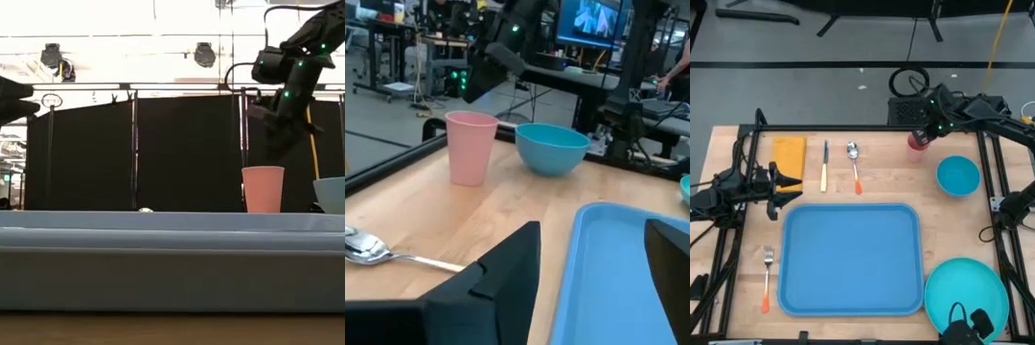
[INFO] viewer distance to the cup at pixel (471, 146): 0.48 m
[INFO] gap fingertips the tray at pixel (616, 215): 0.40 m
[INFO] the cup at pixel (471, 146) left/right of gripper: Left
